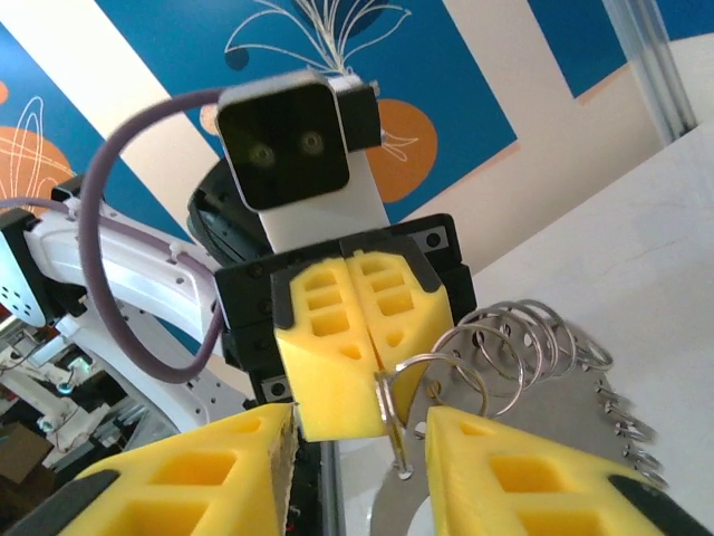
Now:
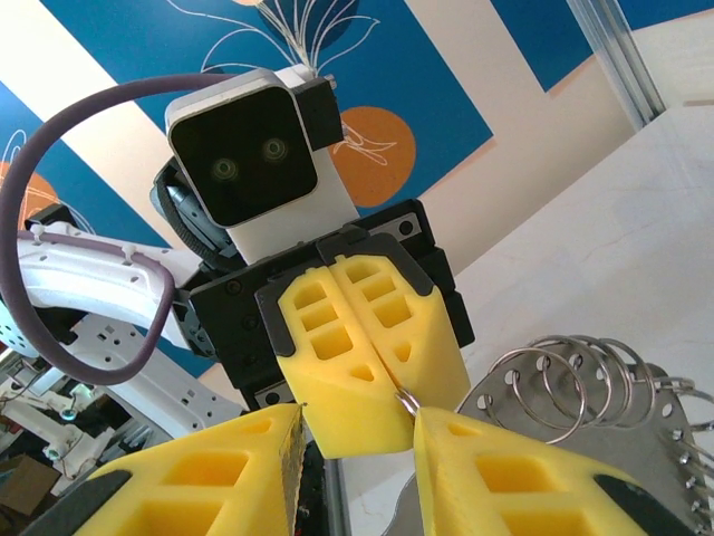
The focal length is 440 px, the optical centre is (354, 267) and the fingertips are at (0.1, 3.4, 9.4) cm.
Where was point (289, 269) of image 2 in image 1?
[310, 259]
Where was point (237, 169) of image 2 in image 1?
[274, 156]
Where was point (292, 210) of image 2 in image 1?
[323, 205]
